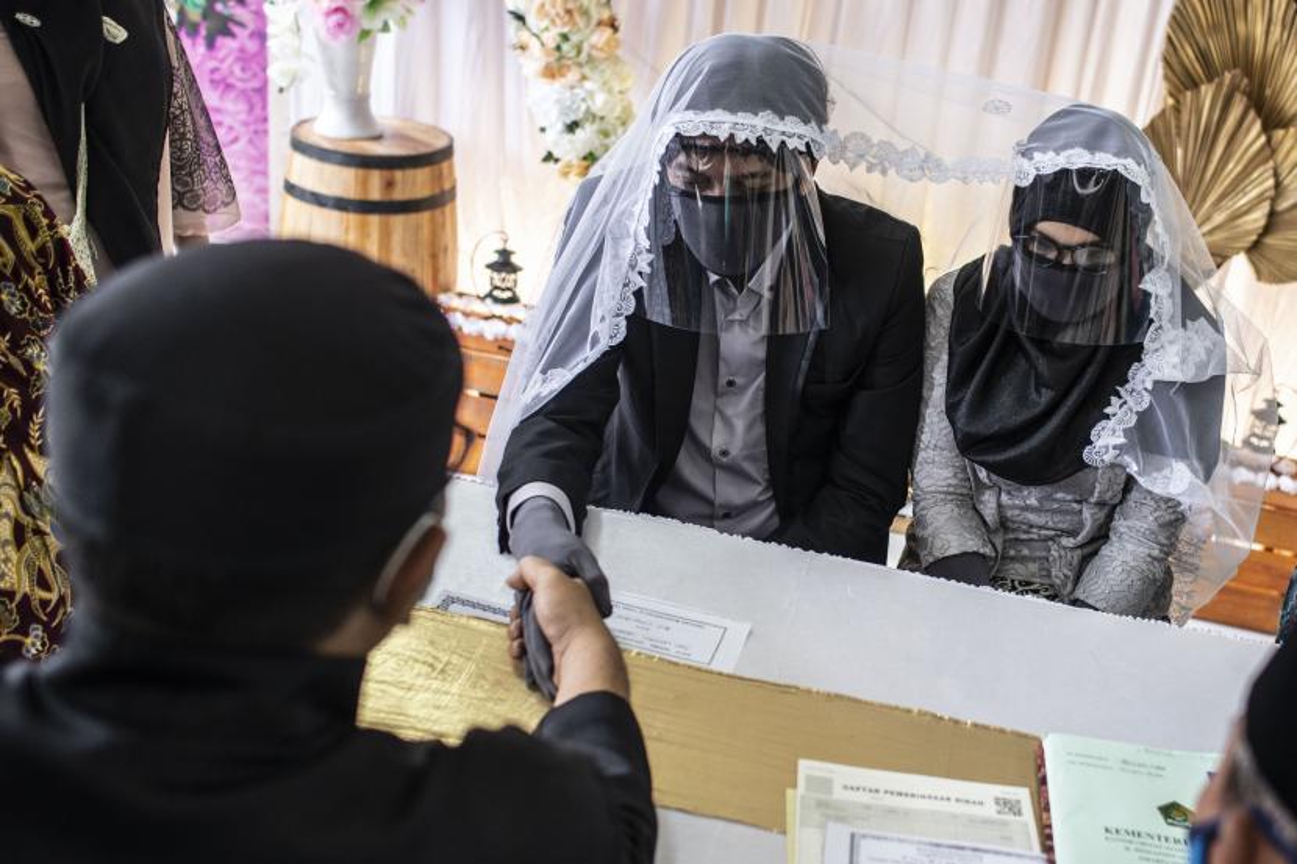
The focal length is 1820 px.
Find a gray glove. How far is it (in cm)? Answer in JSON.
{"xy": [568, 558], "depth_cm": 186.0}
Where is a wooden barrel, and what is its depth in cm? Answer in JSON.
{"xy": [377, 197], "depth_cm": 310.0}
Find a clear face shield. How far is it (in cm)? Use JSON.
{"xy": [736, 236], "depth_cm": 211.1}
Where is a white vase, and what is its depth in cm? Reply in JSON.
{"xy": [346, 88], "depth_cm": 311.7}
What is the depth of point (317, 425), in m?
1.26
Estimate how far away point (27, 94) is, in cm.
228.0
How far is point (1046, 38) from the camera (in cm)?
307.6
